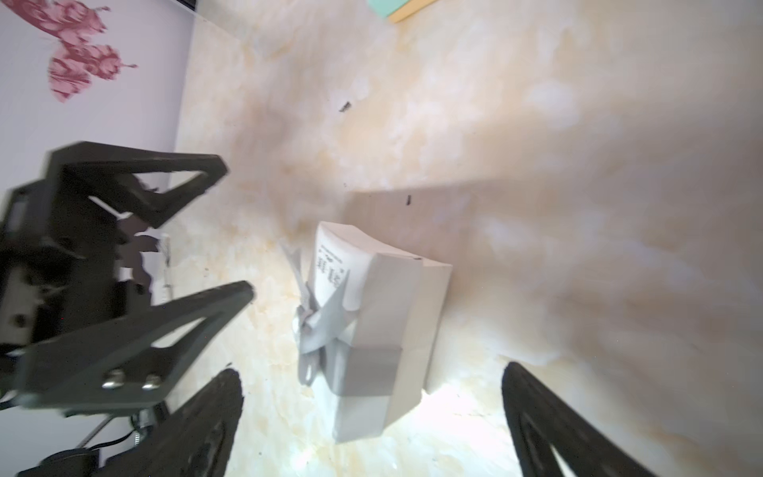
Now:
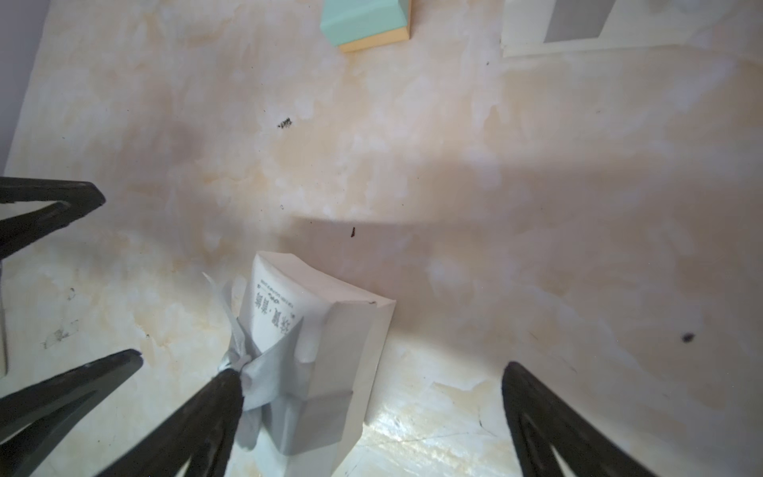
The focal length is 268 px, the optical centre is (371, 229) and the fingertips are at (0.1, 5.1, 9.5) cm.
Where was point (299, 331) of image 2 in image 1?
[346, 283]
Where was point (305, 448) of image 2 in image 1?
[354, 393]
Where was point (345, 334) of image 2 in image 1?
[388, 286]
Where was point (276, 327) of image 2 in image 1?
[330, 283]
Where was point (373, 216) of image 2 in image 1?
[428, 181]
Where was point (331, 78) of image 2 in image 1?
[384, 52]
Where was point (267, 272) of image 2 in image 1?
[325, 237]
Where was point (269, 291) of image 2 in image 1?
[326, 253]
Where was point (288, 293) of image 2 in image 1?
[339, 252]
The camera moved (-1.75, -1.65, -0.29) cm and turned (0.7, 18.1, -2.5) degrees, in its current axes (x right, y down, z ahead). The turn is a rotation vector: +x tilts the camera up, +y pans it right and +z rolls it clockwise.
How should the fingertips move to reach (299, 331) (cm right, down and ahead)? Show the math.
Match in image 1: (346, 283)
Lens distortion: small
Without the rotation = (346, 283) rotated by (-0.7, -18.1, 2.5) degrees = (252, 288)
Disparity in x = 252 - 299 = -47 px
Pixels from centre = 252 - 371 = -119 px
Depth = (focal length * move right - pixels from centre * move ahead) / disparity = (268 * (-1.75) - (-119) * (-0.29)) / (-47) = (-469 - 34.51) / (-47) = -503.51 / (-47) = 10.7 cm
Right of the camera ≈ -2.9 cm
Down from the camera ≈ 3.8 cm
Offset = (right, down, depth) - fingertips = (-2.9, 3.8, 10.7) - (0.1, 5.1, 9.5) = (-3.0, -1.3, 1.2) cm
Between the fingers? no
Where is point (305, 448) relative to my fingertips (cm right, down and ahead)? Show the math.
Match in image 1: (354, 393)
Lens distortion: small
Without the rotation = (354, 393) rotated by (-0.7, -18.1, 2.5) degrees = (256, 408)
Disparity in x = 256 - 305 = -49 px
Pixels from centre = 256 - 371 = -115 px
Depth = (focal length * move right - pixels from centre * move ahead) / disparity = (268 * (-1.75) - (-115) * (-0.29)) / (-49) = (-469 - 33.35) / (-49) = -502.35 / (-49) = 10.3 cm
Right of the camera ≈ -2.5 cm
Down from the camera ≈ 7.9 cm
Offset = (right, down, depth) - fingertips = (-2.5, 7.9, 10.3) - (0.1, 5.1, 9.5) = (-2.6, 2.8, 0.8) cm
Between the fingers? no
